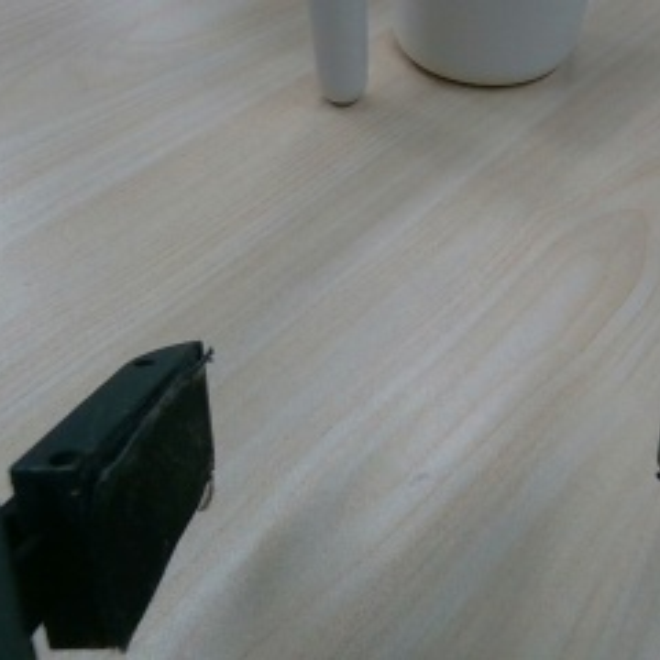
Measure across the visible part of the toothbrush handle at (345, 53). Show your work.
Real span ≈ 1.7 cm
Opposite edges: (314, 53), (367, 53)
Span in the image = 367 − 314 = 53 px
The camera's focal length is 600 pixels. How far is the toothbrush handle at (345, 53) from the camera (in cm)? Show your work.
Depth = focal length × real span ÷ span in the image = 600 × 1.7 ÷ 53 = 19.2 cm
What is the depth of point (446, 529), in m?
0.125
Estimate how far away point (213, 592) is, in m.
0.117
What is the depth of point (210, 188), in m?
0.185
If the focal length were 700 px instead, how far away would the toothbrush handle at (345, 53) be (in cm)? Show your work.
Depth = focal length × real span ÷ span in the image = 700 × 1.7 ÷ 53 = 22.5 cm
